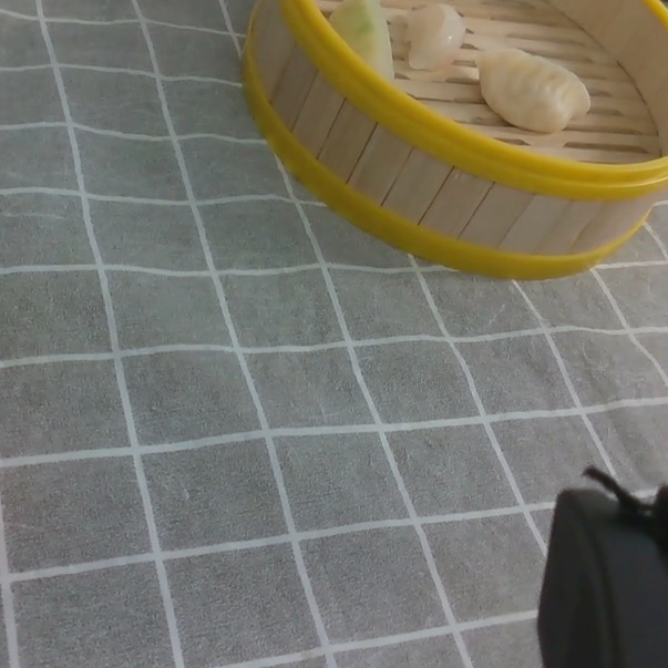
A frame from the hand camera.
- Which is nearer the left edge of the frame, the cream dumplings at (533,92) or the green dumpling at (363,27)?
a: the green dumpling b: the cream dumplings
- a
- If the image were flipped horizontally, which would be further left, the green dumpling at (363,27) or the cream dumplings at (533,92)?
a: the green dumpling b: the cream dumplings
- b
